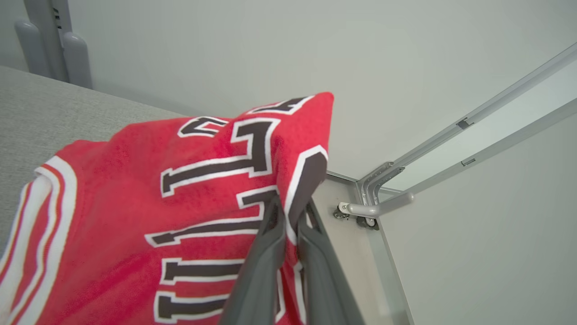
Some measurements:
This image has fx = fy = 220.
does the spot at (385,79) sit closer to the lens than the spot at (423,37) does
Reply YES or NO. Answer: NO.
From the camera, how far is the spot at (99,53) (centimeters)? Answer: 44.5 cm.
Say the depth of the spot at (103,20). Give it in centimeters. Answer: 39.5 cm.
Let me know how far beyond the spot at (100,99) the spot at (408,111) sits along the viewing direction. Give it in centimeters. Answer: 36.2 cm.
Please report the distance between the lens and the spot at (174,102). Give it in centimeters. Answer: 56.8 cm.
